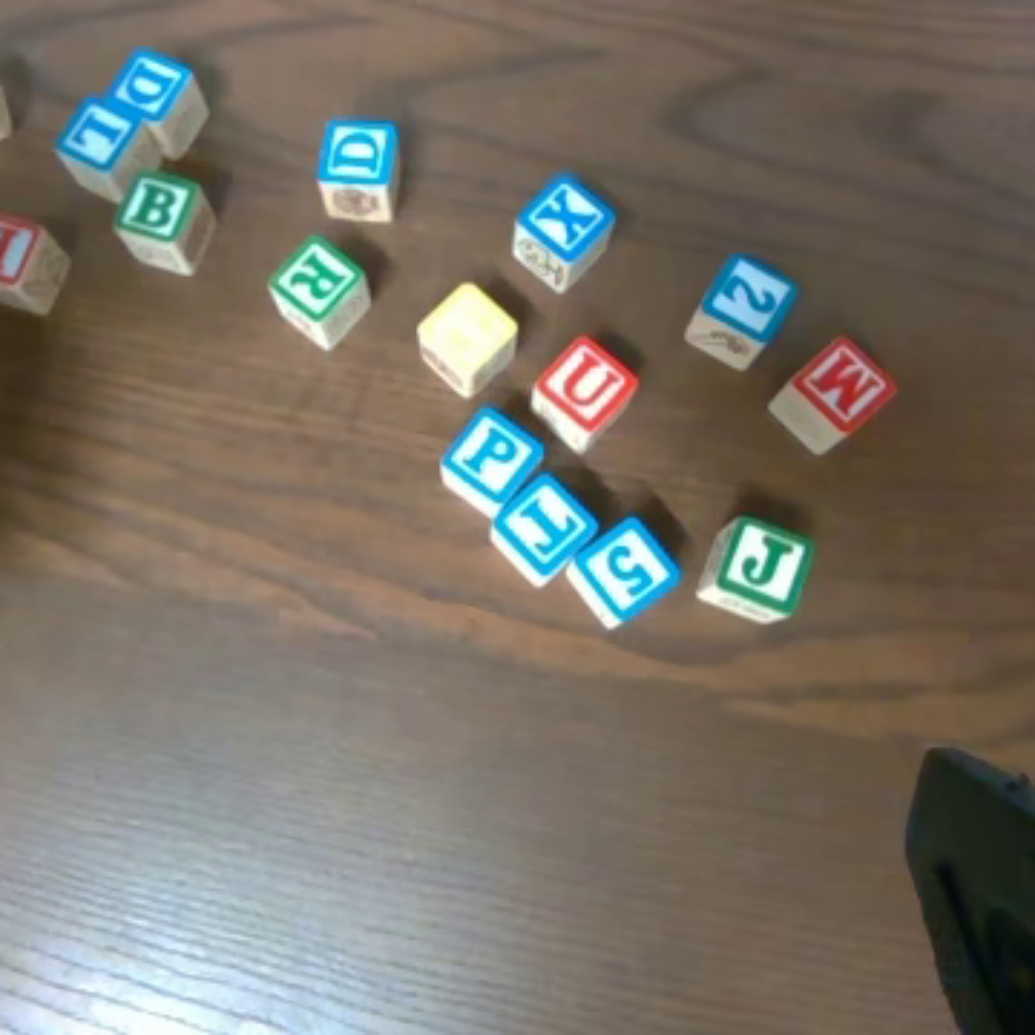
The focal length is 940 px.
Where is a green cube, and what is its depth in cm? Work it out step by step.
Pixel: (751, 585)
Opposite edges: (710, 554), (802, 585)
Size in pixels = sqrt((802 - 710)**2 + (585 - 554)**2) = 97 px
Real size ~ 3.5 cm
Distance from the camera = focal length * real size / size in pixels = 940 * 3.5 / 97 = 33.9 cm
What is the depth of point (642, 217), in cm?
41.3
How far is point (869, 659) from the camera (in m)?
0.37
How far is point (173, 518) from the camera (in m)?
0.40
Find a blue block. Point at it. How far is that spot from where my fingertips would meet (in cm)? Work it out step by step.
Where the fingertips would meet: at (405, 855), depth ~ 9.5 cm
Blue block: at (567, 217), depth ~ 38.2 cm
Ahead = object depth - fingertip depth = 38.2 - 9.5 = 28.7 cm
Right of the fingertips ~ 6.6 cm
Down from the fingertips ~ -15.6 cm
Total distance = sqrt(ahead**2 + right**2 + down**2) = sqrt(28.7**2 + 6.6**2 + (-15.6)**2) = 33.3 cm
